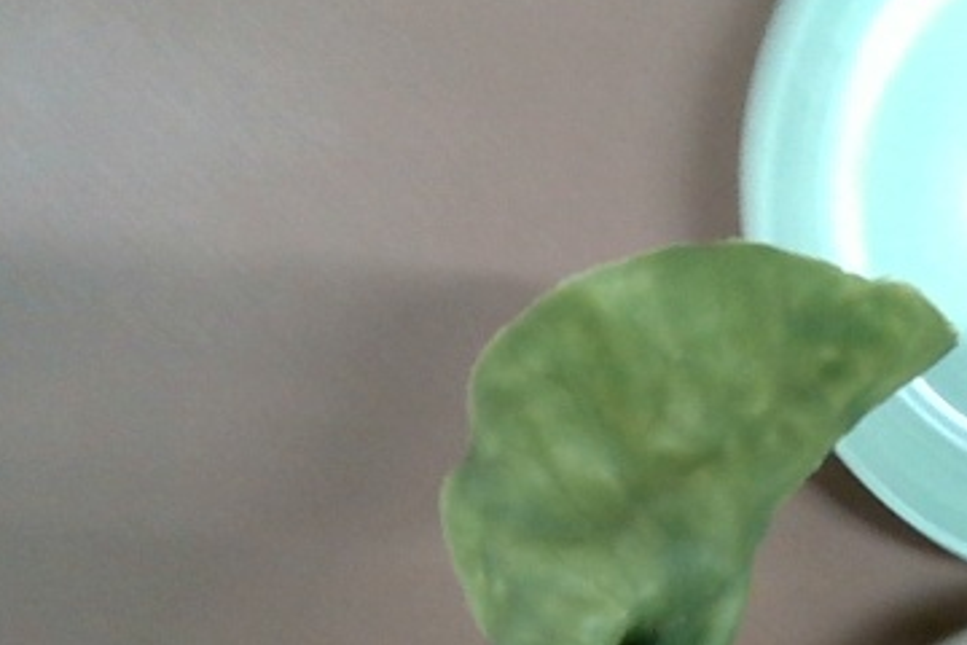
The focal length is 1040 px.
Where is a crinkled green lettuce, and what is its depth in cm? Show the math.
Location: (664, 393)
Endpoints: (477, 370), (751, 560)
Size in pixels = sqrt((751 - 477)^2 + (560 - 370)^2) = 333 px
True size ≈ 4.7 cm
Depth = focal length * true size / size in pixels = 1040 * 4.7 / 333 = 14.7 cm
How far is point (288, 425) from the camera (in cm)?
27.1
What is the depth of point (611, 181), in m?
0.264
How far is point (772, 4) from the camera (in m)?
0.259
